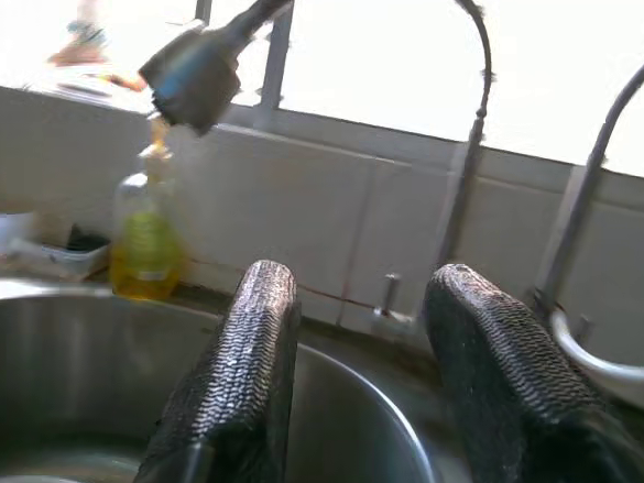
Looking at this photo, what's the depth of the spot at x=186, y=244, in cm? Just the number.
51.2

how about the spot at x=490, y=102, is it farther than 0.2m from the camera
yes

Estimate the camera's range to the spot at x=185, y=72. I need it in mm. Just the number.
237

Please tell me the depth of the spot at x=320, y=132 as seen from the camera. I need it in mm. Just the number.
518

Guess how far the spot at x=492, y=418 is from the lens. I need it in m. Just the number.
0.068

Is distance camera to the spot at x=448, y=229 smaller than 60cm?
yes

